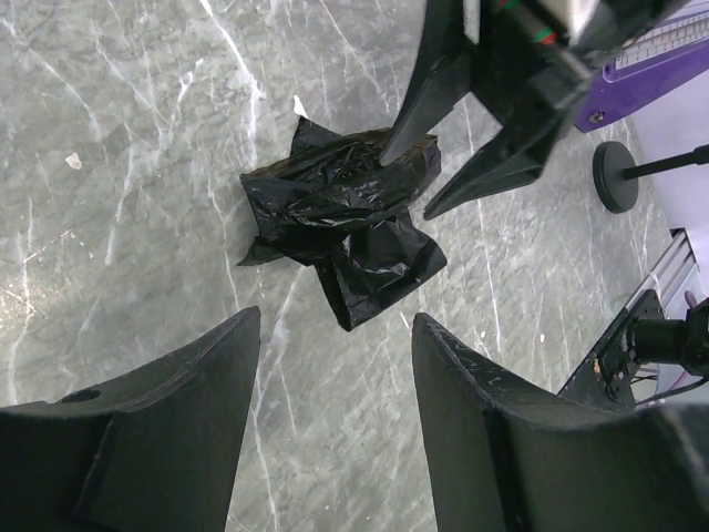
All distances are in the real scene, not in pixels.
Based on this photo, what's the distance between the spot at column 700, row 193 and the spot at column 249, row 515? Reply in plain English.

As the crow flies, the spot at column 700, row 193 to the spot at column 249, row 515 is 33.7 inches.

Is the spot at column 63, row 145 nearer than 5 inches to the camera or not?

No.

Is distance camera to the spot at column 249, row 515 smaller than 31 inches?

Yes.

